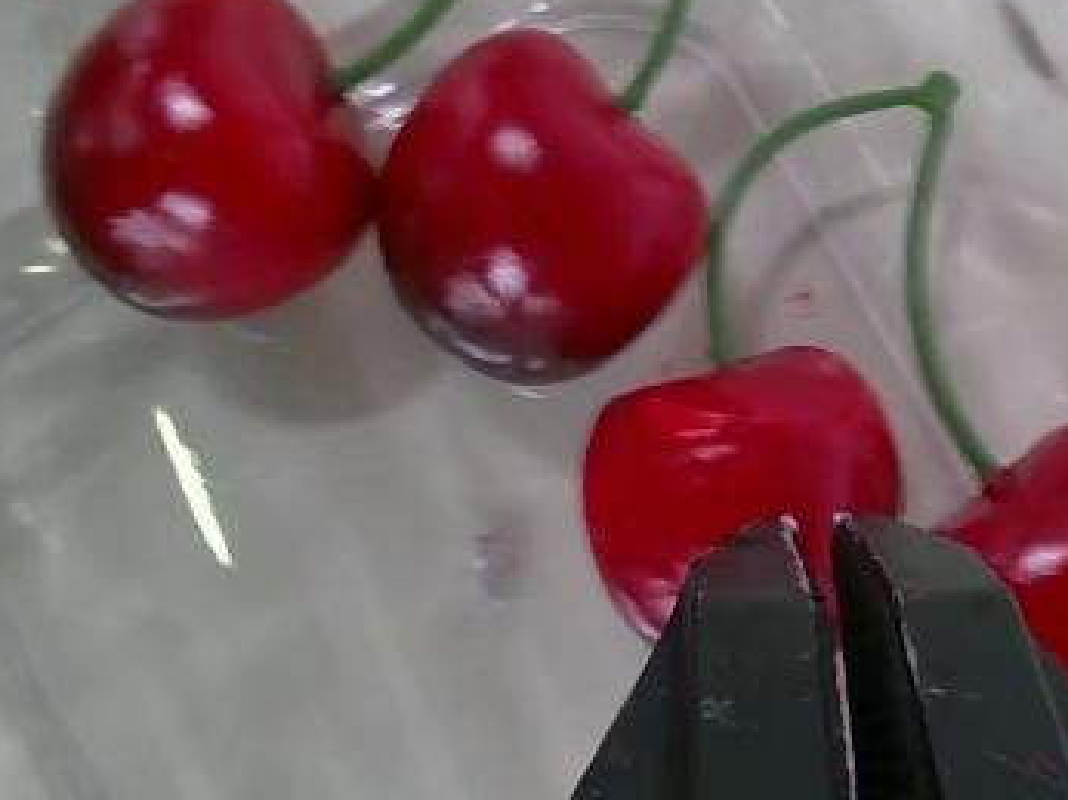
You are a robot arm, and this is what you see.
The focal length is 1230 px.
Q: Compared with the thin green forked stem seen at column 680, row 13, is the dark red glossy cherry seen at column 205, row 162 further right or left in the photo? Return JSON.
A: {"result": "left"}
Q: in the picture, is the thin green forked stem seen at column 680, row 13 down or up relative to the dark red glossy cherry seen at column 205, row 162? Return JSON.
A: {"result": "up"}
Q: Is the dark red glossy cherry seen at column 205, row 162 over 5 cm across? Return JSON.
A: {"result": false}
